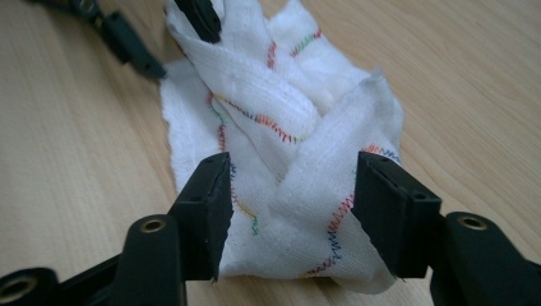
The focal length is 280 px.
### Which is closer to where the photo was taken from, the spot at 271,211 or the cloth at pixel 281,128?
the spot at 271,211

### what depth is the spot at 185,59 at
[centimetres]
19.5 centimeters

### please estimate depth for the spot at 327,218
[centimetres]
10.7 centimeters

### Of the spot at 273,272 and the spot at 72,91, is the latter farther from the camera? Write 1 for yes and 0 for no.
1

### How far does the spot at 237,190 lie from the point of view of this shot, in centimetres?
14.2 centimeters

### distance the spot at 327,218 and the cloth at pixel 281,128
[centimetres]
4.4 centimeters

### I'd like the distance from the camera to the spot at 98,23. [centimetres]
14.2 centimeters

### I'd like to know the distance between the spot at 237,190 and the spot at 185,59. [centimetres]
11.0 centimeters

